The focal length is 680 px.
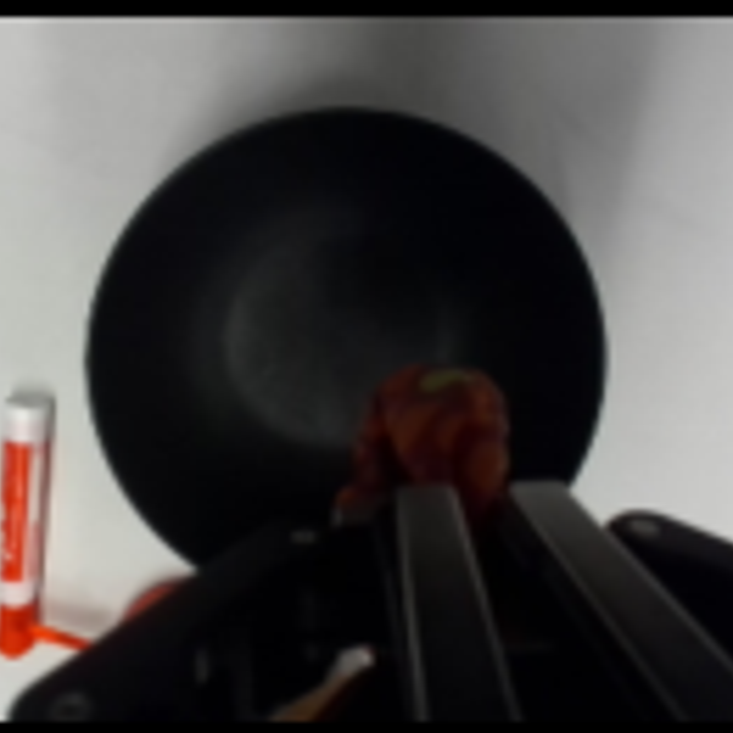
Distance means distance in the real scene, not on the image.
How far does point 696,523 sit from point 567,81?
8.00 inches

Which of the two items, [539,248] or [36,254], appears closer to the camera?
[539,248]

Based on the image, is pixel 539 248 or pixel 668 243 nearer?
pixel 539 248

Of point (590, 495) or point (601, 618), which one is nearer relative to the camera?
point (601, 618)

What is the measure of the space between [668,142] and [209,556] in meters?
0.24

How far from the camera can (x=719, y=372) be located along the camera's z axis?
0.31 meters

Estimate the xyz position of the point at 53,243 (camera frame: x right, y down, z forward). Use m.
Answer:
(-0.130, -0.051, 0.269)

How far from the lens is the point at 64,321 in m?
0.28

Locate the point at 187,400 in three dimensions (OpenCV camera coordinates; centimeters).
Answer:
(-7.3, 1.4, 26.9)

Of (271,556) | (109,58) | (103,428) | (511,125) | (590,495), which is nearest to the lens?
(271,556)

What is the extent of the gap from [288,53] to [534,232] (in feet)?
0.39

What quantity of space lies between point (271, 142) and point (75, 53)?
9.9cm

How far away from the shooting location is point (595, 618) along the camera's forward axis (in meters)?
0.09

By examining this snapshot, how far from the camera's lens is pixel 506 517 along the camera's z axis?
4.65 inches

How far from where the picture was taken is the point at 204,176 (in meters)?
0.22

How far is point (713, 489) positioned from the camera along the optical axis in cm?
32.3

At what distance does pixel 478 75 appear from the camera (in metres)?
0.28

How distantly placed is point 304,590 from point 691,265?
0.837 feet

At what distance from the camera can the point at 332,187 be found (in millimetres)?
267

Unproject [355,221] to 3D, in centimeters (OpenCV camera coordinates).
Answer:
(-0.5, -5.9, 27.6)

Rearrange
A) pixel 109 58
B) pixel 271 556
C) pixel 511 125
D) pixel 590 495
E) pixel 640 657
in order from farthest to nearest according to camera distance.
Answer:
pixel 590 495 > pixel 511 125 > pixel 109 58 > pixel 271 556 > pixel 640 657

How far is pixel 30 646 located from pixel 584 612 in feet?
0.95

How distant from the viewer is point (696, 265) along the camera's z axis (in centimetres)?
30.1
